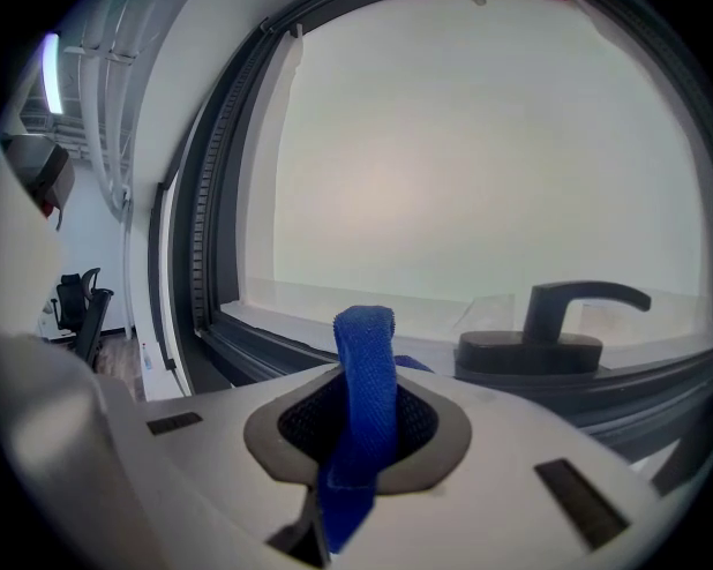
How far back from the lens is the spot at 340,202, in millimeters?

About 179 millimeters.

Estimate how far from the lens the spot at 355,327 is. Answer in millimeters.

About 85 millimeters.

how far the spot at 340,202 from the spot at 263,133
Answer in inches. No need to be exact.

About 10 inches.

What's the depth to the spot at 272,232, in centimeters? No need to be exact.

About 23 centimeters.

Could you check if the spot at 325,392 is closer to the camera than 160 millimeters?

Yes.

